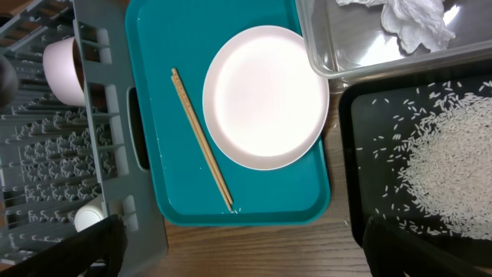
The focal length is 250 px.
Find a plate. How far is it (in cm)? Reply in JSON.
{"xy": [267, 98], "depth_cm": 34.7}
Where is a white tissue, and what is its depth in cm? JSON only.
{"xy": [412, 20], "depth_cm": 23.0}
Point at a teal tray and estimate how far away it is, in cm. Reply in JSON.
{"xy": [180, 30], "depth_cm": 40.9}
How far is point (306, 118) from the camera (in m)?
0.322
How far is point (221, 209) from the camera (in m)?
0.399
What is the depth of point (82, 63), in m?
0.377
